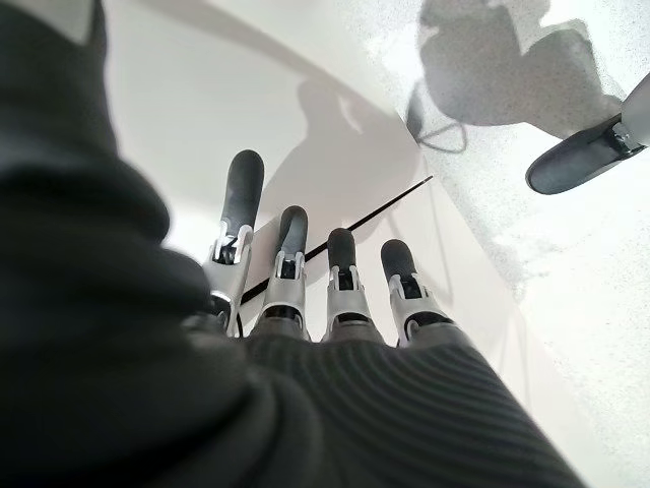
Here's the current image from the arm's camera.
Query: what depth is pixel (231,17) at
Use inches. Return JSON.
Result: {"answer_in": 8.8}
Query: Which is closer to the camera if you compare pixel (409,209) and pixel (566,37)? Return JSON.
Result: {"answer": "pixel (409,209)"}
Query: Range to pixel (198,173)? Use inches. Return JSON.
Result: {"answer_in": 5.5}
Query: Which is the far one, pixel (586,253) or pixel (78,414)? Return JSON.
Result: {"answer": "pixel (586,253)"}
Query: From this vantage point, how far off is pixel (376,201)? Use inches. Return JSON.
Result: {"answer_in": 10.4}
Query: How far would I have to move to get from pixel (586,253) to pixel (566,37) in a straight line? Use inches. Return JSON.
Result: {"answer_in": 11.6}
